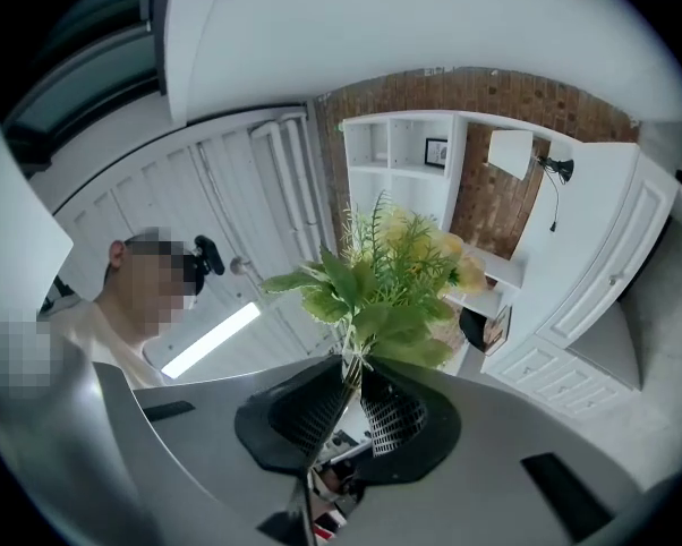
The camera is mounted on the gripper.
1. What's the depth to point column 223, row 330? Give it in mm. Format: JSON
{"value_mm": 1355}
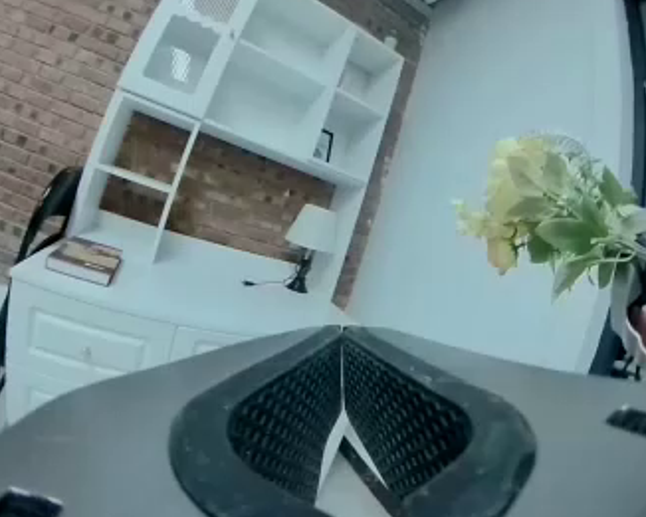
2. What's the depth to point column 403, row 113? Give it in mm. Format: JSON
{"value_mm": 1502}
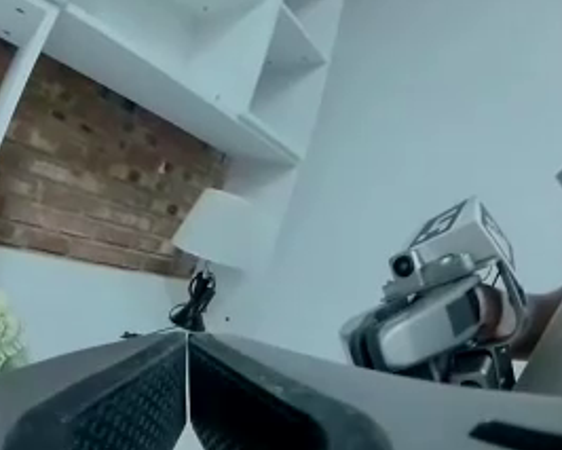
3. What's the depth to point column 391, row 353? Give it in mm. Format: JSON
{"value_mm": 166}
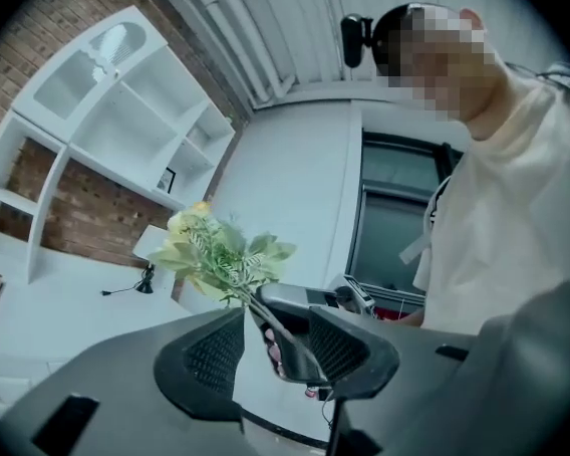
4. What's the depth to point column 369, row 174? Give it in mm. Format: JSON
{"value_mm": 1206}
